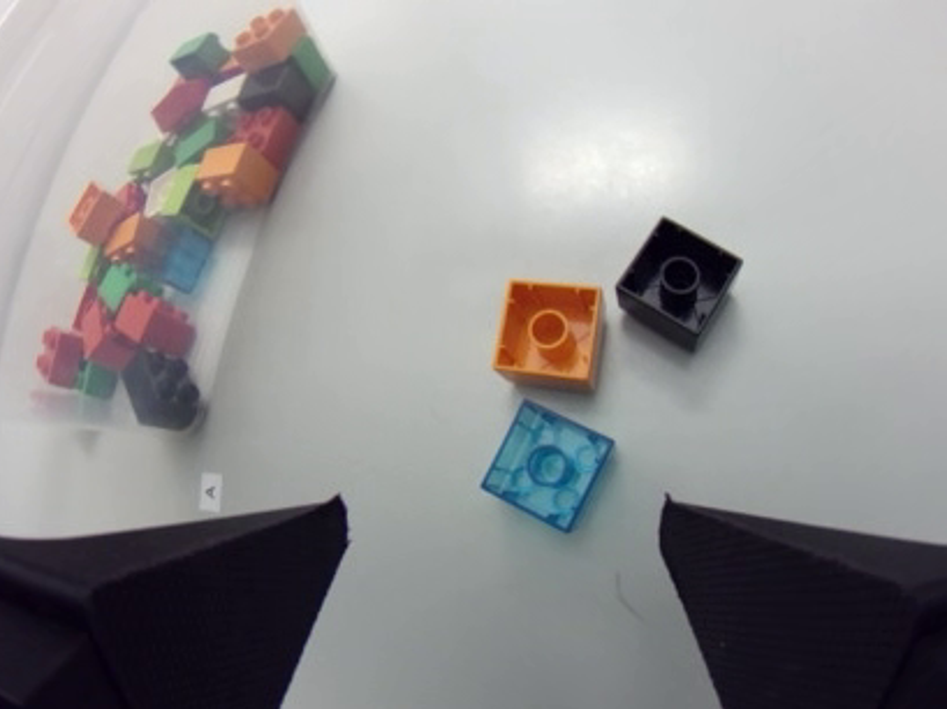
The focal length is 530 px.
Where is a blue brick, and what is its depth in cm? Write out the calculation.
Pixel: (547, 464)
Edges: (523, 513), (570, 420)
Size in pixels = √((570 - 523)² + (513 - 420)²) = 104 px
Physical size ≈ 3.3 cm
Distance = focal length · physical size / size in pixels = 530 · 3.3 / 104 = 16.8 cm
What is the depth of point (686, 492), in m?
0.165
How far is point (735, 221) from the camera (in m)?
0.181
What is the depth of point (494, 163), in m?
0.216
